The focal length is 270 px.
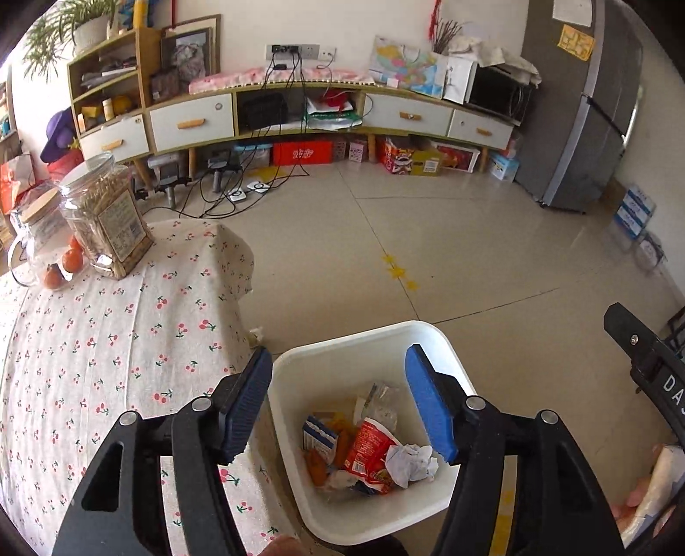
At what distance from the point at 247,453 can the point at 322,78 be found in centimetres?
120.7

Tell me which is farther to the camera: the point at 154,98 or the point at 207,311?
the point at 154,98

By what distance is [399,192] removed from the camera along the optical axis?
3.589 ft

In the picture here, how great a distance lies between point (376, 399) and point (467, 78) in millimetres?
1404

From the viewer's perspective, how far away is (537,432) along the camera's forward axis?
0.056 m

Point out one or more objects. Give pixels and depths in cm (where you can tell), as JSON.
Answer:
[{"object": "beige tiled floor", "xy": [453, 258], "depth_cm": 84.0}, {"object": "glass jug", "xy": [37, 240]}, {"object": "white square plastic bin", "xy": [431, 341], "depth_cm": 32.7}]

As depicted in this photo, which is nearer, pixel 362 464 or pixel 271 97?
pixel 362 464

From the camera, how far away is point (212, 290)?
0.916ft

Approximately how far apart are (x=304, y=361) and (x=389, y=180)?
1058mm

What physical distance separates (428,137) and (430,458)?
145.5 cm

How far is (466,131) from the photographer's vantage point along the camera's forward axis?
1.180 meters

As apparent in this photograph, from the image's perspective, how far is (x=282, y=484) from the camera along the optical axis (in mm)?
187

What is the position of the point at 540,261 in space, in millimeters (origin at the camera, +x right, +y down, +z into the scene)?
(828, -74, 902)

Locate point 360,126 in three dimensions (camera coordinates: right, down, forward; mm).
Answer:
(84, -685, 1077)

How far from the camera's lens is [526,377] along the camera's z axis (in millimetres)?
554

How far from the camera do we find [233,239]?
1.387 ft

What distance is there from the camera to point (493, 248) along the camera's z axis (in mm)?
909

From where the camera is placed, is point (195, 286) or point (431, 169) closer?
point (195, 286)
